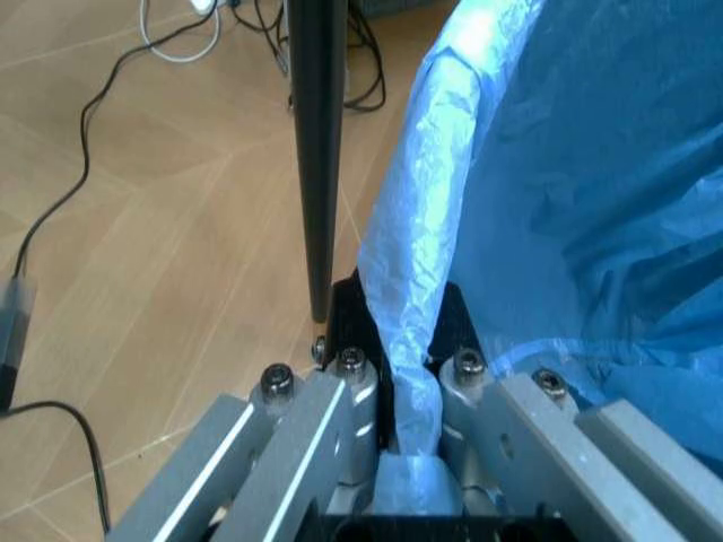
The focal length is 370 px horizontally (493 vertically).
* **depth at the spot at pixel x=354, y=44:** 35.5in
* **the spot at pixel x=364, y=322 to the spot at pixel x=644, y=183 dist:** 5.8in
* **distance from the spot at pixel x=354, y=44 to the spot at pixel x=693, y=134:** 33.7in
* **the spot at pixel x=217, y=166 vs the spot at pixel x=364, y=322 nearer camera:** the spot at pixel x=364, y=322
